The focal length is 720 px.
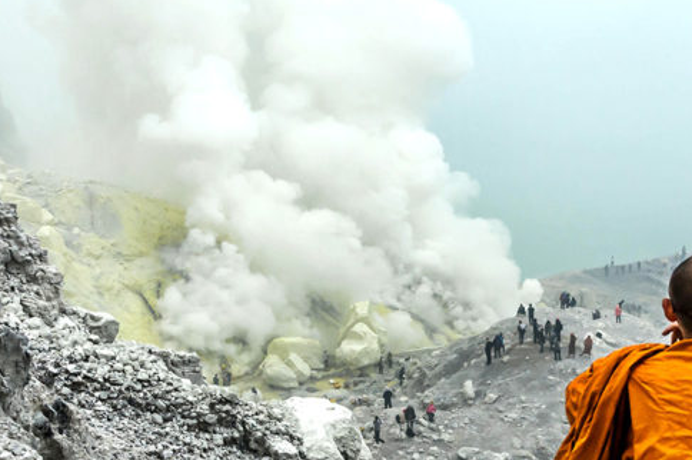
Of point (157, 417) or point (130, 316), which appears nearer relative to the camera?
point (157, 417)

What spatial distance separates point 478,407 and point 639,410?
80.0 feet

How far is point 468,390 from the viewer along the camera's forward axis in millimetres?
29542

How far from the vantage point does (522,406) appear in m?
26.7

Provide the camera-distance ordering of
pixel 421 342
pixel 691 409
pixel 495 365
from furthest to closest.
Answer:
pixel 421 342, pixel 495 365, pixel 691 409

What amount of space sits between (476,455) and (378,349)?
23.8 meters

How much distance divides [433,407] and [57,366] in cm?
2197

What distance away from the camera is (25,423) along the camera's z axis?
6.73m

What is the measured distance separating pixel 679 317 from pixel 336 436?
8486 millimetres

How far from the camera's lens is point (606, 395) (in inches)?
167

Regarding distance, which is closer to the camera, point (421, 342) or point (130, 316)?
point (130, 316)

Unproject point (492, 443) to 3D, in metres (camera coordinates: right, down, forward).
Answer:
(4.93, 7.07, 23.41)

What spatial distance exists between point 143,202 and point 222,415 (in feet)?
155

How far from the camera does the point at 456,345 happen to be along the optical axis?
38741 mm

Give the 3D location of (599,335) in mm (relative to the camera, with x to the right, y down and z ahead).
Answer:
(12221, 5062, 32989)

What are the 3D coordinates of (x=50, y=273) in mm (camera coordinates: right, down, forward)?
(-3790, 563, 10186)

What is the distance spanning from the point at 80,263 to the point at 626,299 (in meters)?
46.8

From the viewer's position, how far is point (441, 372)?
34965mm

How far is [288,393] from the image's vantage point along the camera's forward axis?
1625 inches

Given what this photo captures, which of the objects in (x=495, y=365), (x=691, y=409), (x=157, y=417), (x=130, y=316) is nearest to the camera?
(x=691, y=409)

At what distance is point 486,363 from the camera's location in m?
32.4

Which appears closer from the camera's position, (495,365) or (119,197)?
(495,365)

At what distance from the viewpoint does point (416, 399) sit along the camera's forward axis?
31.1 m
